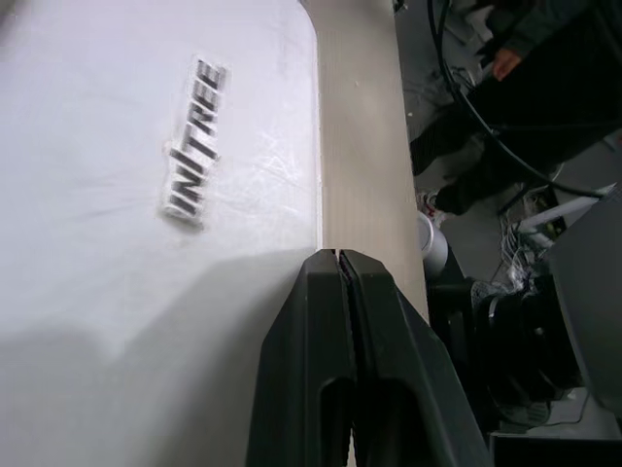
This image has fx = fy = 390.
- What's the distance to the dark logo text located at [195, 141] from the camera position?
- 9.7 centimetres
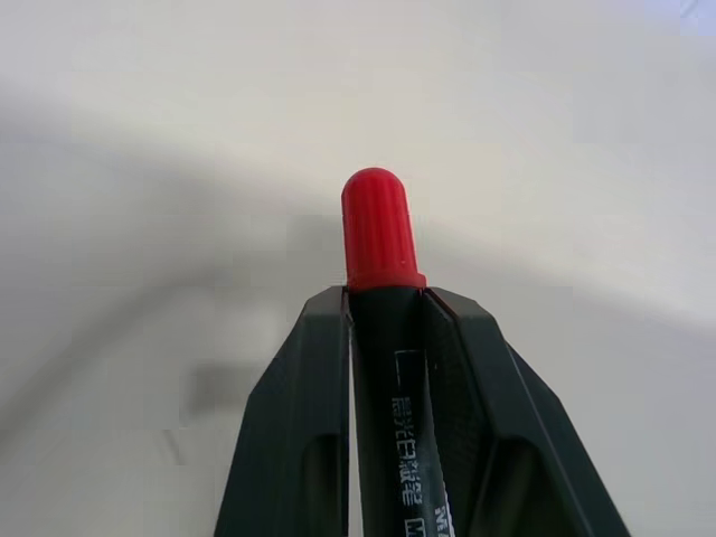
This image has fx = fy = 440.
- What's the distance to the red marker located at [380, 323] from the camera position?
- 9.3 centimetres
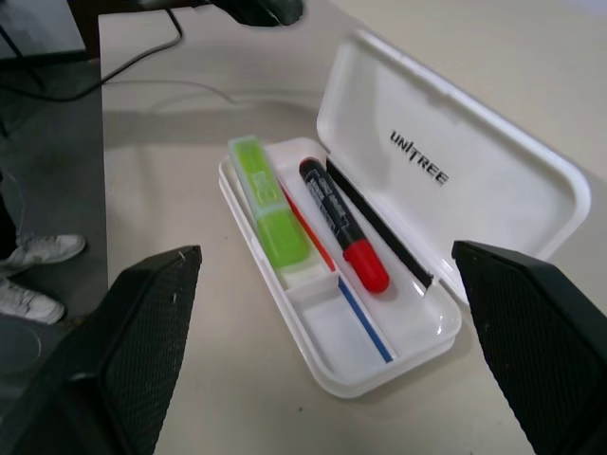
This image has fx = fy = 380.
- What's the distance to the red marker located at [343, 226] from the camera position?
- 24.8 centimetres
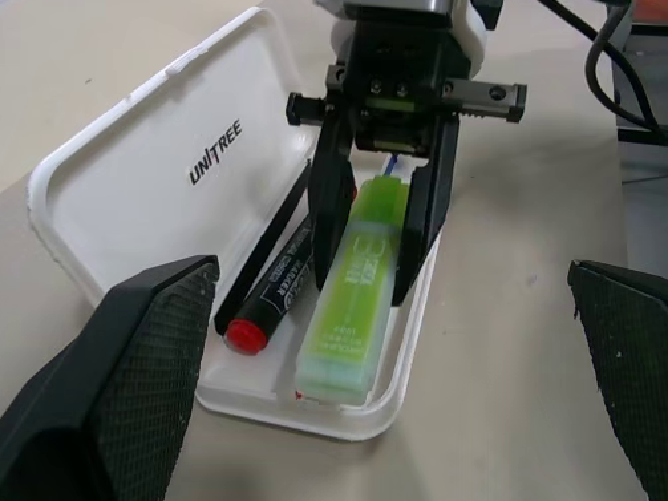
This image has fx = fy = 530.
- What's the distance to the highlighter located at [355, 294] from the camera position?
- 18.4 centimetres
